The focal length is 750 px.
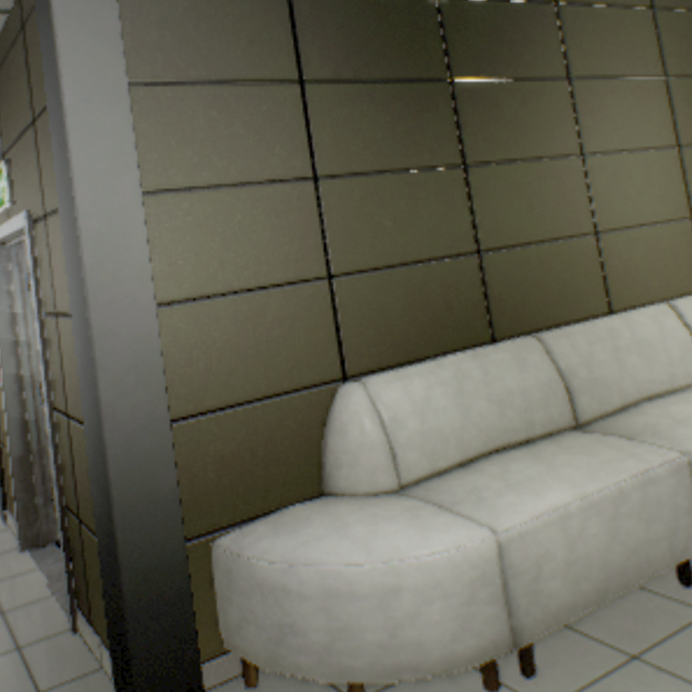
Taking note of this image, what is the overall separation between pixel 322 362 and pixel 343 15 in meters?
1.81

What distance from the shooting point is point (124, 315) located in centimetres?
312

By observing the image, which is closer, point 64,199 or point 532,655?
point 64,199

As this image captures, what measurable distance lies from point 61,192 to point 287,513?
1.73 metres

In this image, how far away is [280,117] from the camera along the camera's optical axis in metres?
3.53

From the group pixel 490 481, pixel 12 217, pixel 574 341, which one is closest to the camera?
pixel 490 481

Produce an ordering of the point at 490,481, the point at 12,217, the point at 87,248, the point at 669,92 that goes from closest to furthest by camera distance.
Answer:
the point at 87,248 → the point at 490,481 → the point at 12,217 → the point at 669,92

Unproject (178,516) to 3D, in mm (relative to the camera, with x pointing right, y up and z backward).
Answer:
(-724, -685, -3311)

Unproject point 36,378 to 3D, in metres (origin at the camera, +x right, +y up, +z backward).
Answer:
(-2.19, -0.21, -5.21)

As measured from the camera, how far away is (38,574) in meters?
4.85

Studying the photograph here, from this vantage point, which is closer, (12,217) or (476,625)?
(476,625)

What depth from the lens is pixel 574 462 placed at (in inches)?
147

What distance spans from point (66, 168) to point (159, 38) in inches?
29.6

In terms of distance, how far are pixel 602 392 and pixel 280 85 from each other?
2.46 meters

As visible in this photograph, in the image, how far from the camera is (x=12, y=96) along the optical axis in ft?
12.7

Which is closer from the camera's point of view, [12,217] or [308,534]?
[308,534]

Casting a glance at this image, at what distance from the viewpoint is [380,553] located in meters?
3.07

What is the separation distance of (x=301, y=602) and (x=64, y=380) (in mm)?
1564

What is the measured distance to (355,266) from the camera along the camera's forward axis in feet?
12.5

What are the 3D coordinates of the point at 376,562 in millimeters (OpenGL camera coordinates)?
(93, -769, -3051)

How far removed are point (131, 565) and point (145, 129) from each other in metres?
1.83

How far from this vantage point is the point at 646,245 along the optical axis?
16.7 ft

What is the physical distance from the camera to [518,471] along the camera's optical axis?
366 cm
